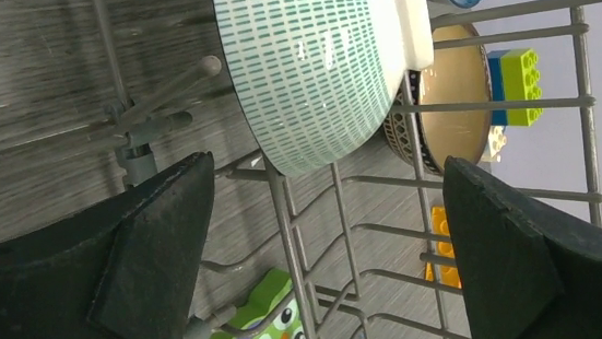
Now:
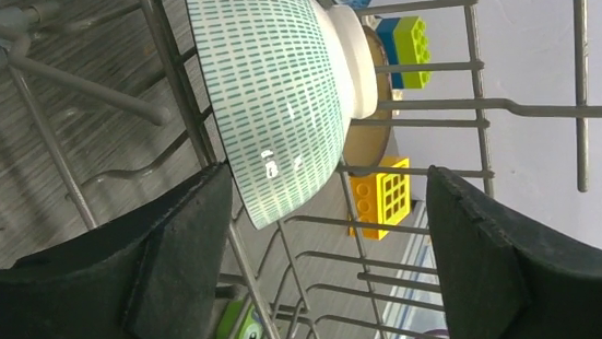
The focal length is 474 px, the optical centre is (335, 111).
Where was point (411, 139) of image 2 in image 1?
hidden
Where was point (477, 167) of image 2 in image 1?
hidden
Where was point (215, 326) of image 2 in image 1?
[249, 285]
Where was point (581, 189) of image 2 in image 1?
out of view
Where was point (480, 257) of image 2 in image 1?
on the gripper
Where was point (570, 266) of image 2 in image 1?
on the gripper
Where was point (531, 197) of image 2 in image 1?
out of view
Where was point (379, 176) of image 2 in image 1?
hidden
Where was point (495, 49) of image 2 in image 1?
out of view
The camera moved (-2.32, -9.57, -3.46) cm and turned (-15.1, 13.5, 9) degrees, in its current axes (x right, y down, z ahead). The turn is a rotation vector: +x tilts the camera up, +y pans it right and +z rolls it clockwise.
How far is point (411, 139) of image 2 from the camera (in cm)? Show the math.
In image 1: hidden, so can't triangulate
Depth by eye ≈ 61.9 cm
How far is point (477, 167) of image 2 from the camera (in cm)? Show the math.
In image 1: hidden, so can't triangulate
Depth by eye ≈ 60.9 cm
